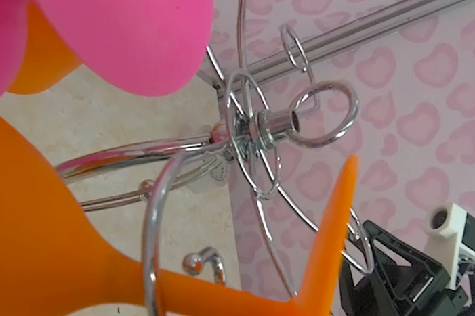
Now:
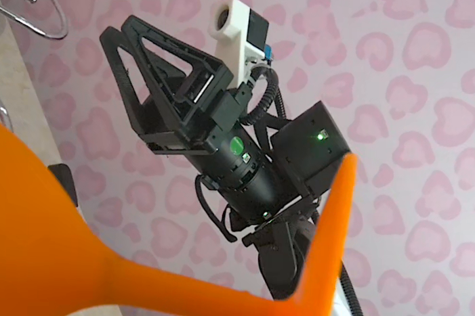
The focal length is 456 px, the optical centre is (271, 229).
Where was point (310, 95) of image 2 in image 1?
out of view
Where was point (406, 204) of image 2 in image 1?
out of view
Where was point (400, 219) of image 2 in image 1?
out of view
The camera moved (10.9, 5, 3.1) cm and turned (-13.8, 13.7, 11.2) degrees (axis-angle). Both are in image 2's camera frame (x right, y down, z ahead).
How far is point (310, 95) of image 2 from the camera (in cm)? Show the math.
Match in image 1: out of view, so can't triangulate
Depth ≈ 75.1 cm
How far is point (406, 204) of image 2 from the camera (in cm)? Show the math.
Match in image 1: out of view, so can't triangulate
Depth ≈ 75.4 cm
